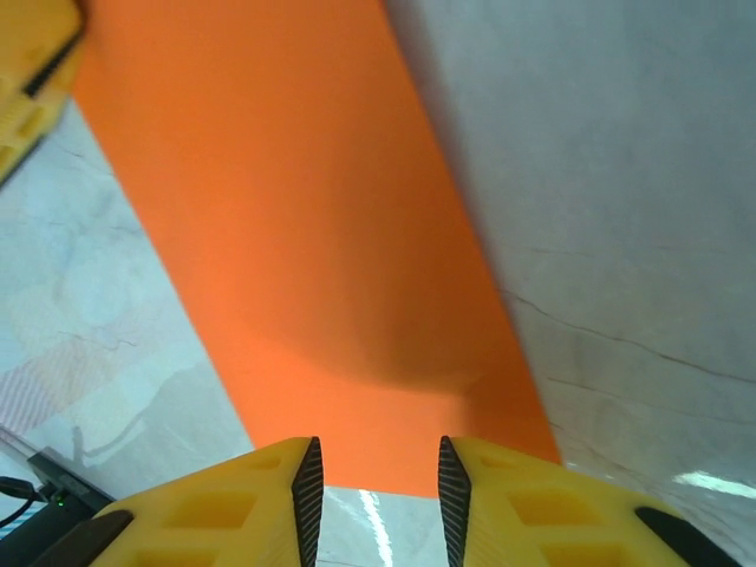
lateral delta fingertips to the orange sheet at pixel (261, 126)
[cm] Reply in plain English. Measured left/right from the fingertips, the orange sheet sits 2.3 centimeters left.
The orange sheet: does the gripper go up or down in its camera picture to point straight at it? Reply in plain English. In image space, the end effector points at the orange sheet after moving up.
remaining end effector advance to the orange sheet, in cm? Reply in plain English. Along where the gripper points, the separation between its tips and the orange sheet is 2.8 centimeters.
